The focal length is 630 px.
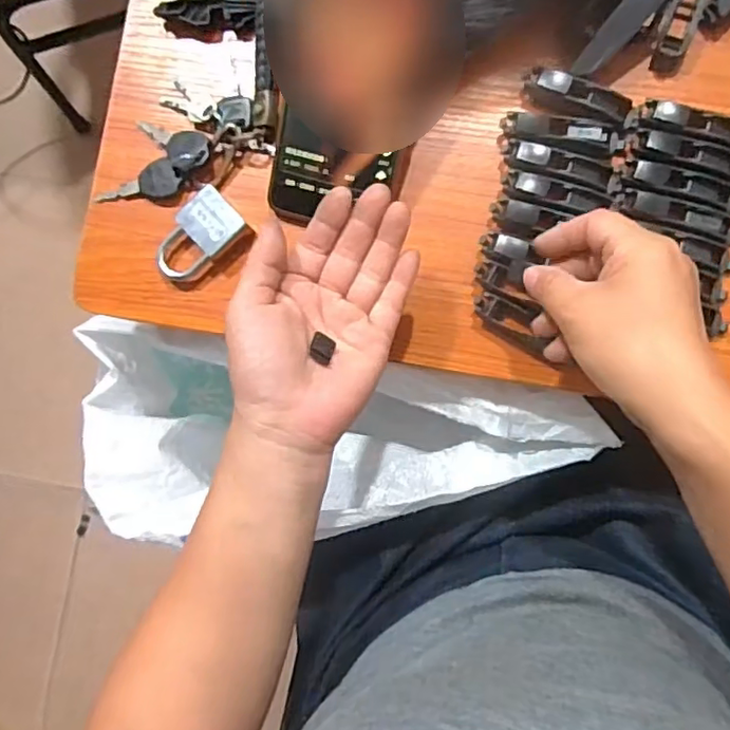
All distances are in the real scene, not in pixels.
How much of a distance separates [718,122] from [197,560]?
389 mm

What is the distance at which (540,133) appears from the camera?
37.6 cm

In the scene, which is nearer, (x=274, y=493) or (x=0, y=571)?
(x=274, y=493)

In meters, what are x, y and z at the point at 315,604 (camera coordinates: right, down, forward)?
(-0.036, 0.175, 0.472)

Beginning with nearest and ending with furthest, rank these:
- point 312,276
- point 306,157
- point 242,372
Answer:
point 242,372 → point 312,276 → point 306,157

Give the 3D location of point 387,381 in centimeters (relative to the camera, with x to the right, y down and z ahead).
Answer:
(1.5, 1.1, 42.8)

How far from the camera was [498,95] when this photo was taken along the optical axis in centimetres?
39.5

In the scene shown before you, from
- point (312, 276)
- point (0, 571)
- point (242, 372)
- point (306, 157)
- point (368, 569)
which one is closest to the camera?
point (242, 372)

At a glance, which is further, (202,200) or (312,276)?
(202,200)

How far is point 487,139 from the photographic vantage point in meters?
0.40

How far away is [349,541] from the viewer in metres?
0.47

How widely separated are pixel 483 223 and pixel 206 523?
0.791 feet

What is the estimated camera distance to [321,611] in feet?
1.52

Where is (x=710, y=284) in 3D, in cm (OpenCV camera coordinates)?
(20.7, -4.8, 36.6)

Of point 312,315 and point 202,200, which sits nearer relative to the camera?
point 312,315

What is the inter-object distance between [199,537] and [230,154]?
9.37 inches

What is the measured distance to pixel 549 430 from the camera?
1.375 ft

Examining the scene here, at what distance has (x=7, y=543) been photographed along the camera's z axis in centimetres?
119.6

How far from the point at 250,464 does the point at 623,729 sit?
0.19 m

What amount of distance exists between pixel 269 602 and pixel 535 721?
145mm

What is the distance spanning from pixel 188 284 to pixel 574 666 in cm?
31.1

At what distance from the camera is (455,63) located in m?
0.34

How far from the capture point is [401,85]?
35.6cm
